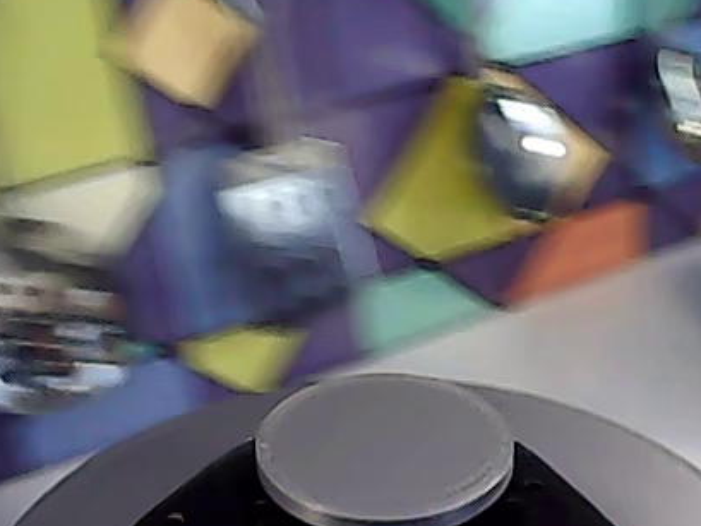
The distance from the camera to the spot at x=551, y=312 comes out to thirty-seven centimetres.
distance from the spot at x=576, y=211 to the spot at x=571, y=77 is roughly five centimetres
The nearer to the camera, of the spot at x=396, y=298 and the spot at x=184, y=117, is the spot at x=184, y=117.
In camera coordinates, the spot at x=672, y=161 has a depth of thirty-nine centimetres.
